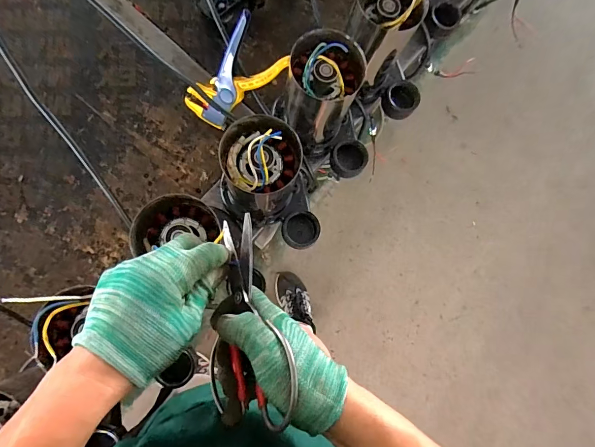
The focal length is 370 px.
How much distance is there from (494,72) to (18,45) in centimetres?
158.5

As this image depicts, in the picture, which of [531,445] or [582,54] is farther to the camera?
[582,54]

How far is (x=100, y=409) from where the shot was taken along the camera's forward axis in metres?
0.268

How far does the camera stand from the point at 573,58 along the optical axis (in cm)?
170.2

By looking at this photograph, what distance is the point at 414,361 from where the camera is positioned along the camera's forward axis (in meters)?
1.348

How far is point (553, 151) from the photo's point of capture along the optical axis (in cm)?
149.8

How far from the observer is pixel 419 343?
1356 mm

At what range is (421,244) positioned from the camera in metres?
1.407

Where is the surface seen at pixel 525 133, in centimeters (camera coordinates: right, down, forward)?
(92.9, -36.4, 149.7)

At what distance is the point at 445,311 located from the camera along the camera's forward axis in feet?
4.543

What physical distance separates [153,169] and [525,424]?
1.567m

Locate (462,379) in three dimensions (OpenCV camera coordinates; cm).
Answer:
(60.9, 57.4, 136.0)

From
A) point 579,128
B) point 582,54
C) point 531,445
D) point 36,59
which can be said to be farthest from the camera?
point 582,54

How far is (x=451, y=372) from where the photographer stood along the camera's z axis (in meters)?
1.359

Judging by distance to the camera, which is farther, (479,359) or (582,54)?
(582,54)

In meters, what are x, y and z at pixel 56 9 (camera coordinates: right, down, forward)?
(-0.381, -0.337, 0.581)

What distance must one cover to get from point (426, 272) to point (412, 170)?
0.398 meters

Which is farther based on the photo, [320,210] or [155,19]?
[320,210]

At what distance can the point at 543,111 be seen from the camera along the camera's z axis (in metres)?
1.500

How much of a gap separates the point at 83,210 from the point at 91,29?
0.290 metres

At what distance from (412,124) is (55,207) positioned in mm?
1273

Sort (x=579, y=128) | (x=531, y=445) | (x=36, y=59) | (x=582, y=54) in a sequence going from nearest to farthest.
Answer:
(x=36, y=59)
(x=531, y=445)
(x=579, y=128)
(x=582, y=54)

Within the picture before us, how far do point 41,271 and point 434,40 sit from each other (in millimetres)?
721
